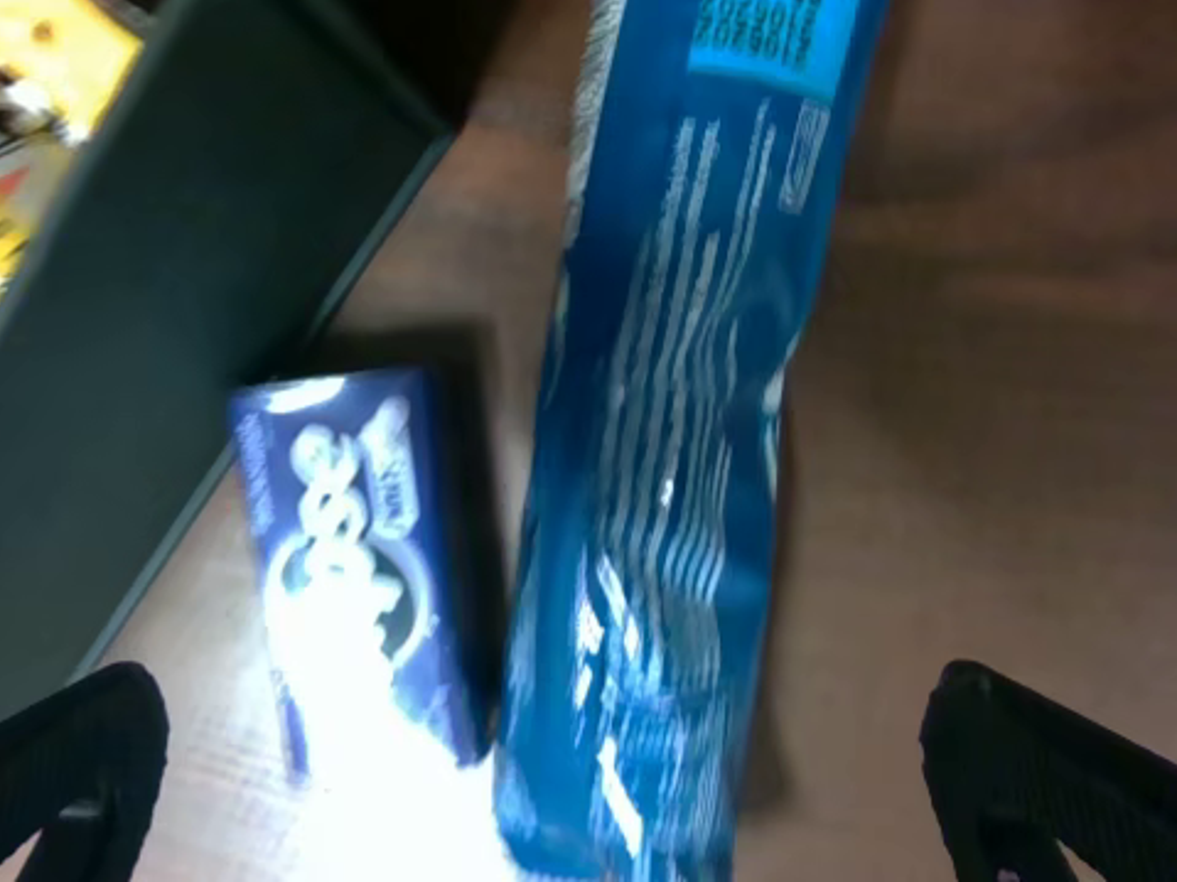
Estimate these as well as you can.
(1) Suppose the blue packet seen at 723,79 and the purple snack bar seen at 335,436 swapped spots. In the image, which side of the purple snack bar seen at 335,436 would the blue packet seen at 723,79 then be on: right or left?
Solution: left
(2) Of the purple snack bar seen at 335,436 or the blue packet seen at 723,79, which one would someone be wrong to call the one on the left in this photo?
Solution: the blue packet
